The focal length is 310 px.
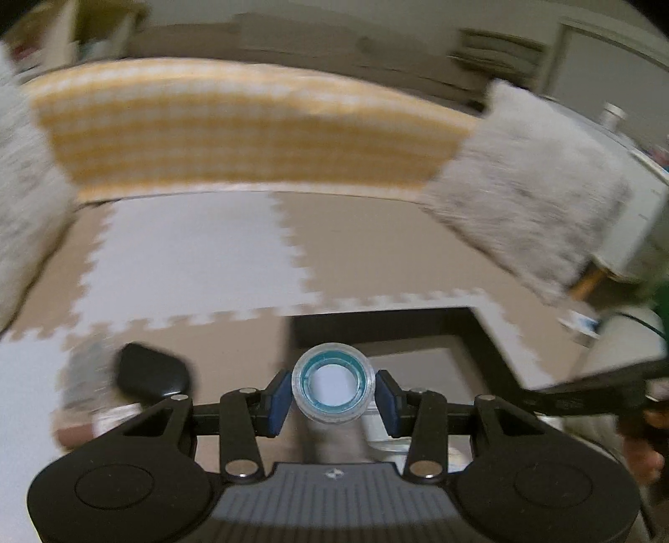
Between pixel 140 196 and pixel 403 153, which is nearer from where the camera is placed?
pixel 140 196

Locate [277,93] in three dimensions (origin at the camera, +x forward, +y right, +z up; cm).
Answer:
(39.8, -8.8, 32.8)

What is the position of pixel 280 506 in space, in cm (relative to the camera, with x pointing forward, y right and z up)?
(5.0, -1.0, -3.8)

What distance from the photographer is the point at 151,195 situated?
468 millimetres

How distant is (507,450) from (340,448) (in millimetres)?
211

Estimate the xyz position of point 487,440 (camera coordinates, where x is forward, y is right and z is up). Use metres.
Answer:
(0.072, 0.042, -0.037)

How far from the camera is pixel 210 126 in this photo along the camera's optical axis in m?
0.409

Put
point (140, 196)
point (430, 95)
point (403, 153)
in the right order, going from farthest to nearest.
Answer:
point (430, 95) > point (403, 153) > point (140, 196)

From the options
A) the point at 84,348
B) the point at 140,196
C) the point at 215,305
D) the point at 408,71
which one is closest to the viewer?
the point at 84,348

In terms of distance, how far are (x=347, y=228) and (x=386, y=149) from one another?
0.631 ft

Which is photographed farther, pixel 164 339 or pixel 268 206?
pixel 268 206

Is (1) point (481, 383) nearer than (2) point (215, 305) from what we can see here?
Yes

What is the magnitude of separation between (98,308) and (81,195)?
30.6 cm

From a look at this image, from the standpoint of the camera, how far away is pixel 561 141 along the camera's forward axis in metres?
0.417

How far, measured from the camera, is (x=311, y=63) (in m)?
1.226

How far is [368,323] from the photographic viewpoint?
0.290 m

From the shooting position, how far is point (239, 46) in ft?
3.426

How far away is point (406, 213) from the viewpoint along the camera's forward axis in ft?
2.023

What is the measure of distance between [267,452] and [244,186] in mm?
468

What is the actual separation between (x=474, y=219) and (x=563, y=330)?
0.281 metres

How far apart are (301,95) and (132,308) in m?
0.397

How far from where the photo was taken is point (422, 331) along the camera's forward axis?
1.062 feet

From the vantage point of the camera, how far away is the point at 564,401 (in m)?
0.167
